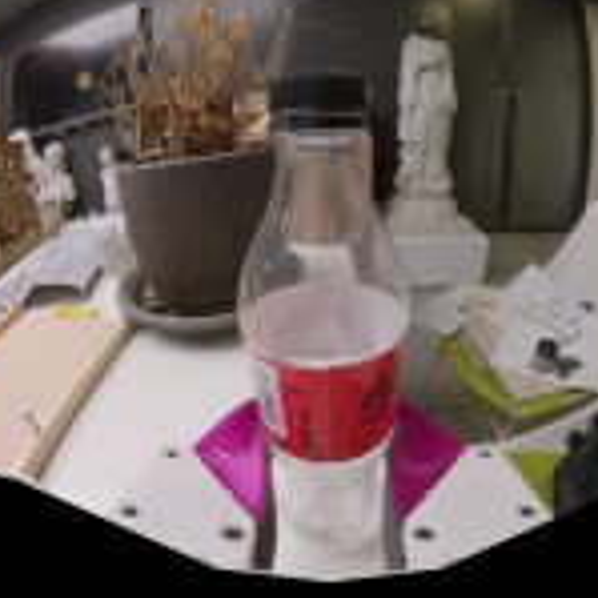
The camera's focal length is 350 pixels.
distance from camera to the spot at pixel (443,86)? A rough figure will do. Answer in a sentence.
It's roughly 1.6 m from the lens.
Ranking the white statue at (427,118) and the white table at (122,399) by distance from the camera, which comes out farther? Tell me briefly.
Farther: the white statue
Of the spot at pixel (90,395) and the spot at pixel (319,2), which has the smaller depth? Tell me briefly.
The spot at pixel (90,395), it seems.
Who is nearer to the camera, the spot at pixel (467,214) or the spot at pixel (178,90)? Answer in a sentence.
That's the spot at pixel (178,90).
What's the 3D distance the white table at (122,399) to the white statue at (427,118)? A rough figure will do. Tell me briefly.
Somewhere around 2.0 m.
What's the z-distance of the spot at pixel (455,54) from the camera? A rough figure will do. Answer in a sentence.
The spot at pixel (455,54) sits about 2.0 m away.
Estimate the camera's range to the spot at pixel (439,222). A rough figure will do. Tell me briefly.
Around 1.9 m.
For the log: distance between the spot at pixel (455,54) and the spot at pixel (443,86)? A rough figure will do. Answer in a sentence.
It comes to 0.9 m.
